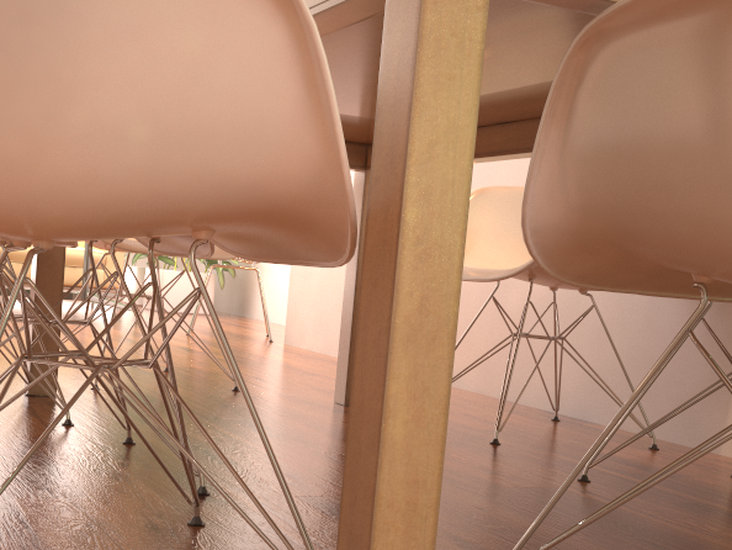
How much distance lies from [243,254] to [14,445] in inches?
34.0

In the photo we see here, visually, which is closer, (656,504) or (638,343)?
(656,504)

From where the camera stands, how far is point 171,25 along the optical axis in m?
1.06

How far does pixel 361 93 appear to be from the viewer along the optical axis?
7.77 ft

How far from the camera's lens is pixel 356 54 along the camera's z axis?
196 centimetres

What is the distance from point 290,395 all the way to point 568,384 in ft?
2.98

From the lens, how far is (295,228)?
1227 millimetres

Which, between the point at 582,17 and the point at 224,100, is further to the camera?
the point at 582,17

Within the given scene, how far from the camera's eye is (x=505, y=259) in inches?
130

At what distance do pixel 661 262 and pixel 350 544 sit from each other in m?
0.51

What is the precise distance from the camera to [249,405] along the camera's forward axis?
4.03ft

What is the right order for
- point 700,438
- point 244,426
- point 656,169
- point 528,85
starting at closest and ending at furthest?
point 656,169 → point 528,85 → point 244,426 → point 700,438

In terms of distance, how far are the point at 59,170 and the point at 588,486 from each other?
1.55 metres

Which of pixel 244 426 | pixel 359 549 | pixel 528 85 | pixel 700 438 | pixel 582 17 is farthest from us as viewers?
pixel 700 438

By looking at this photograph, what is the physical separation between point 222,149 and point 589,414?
257 cm

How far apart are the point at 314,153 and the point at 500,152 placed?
158cm

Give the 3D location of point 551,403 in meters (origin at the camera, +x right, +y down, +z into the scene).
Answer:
(0.57, 0.40, 3.39)

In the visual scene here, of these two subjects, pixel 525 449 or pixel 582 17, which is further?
pixel 525 449

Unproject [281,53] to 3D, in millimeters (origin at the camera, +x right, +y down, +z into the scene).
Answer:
(-85, -219, 1100)

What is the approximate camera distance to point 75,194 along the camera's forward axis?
1.09 metres

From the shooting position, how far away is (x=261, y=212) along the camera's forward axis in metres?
1.20

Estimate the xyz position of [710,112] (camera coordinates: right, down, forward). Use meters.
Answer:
(0.34, -0.16, 1.14)

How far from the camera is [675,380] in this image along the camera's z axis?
10.4 ft
